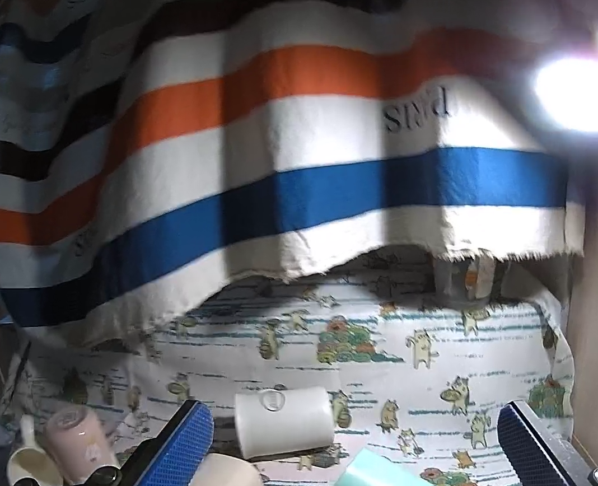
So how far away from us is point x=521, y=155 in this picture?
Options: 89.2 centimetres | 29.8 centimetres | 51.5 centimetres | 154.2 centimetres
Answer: 29.8 centimetres
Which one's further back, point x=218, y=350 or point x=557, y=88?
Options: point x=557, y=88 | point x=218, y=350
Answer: point x=218, y=350
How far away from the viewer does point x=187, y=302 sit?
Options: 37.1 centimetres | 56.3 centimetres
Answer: 37.1 centimetres
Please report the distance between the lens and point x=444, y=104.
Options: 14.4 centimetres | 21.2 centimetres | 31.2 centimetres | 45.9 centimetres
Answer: 31.2 centimetres
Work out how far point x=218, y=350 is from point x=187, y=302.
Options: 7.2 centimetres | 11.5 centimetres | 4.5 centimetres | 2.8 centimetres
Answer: 11.5 centimetres
